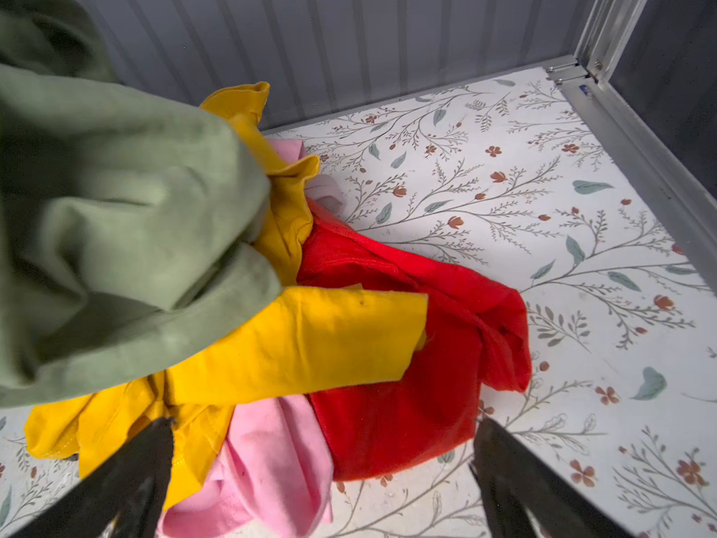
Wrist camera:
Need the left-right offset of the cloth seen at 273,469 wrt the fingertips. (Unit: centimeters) It's 2.6 centimeters left.
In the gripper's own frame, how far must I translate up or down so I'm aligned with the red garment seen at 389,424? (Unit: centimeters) Move 7.3 centimeters down.
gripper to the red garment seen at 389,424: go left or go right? For the red garment seen at 389,424, it's right.
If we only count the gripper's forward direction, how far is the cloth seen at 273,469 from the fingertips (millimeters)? Approximately 31 millimeters.
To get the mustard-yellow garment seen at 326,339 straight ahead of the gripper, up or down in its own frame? Shift down.
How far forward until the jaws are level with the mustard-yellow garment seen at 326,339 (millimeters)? It's 78 millimeters.
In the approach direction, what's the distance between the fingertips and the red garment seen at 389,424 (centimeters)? 5.6 centimeters or so.
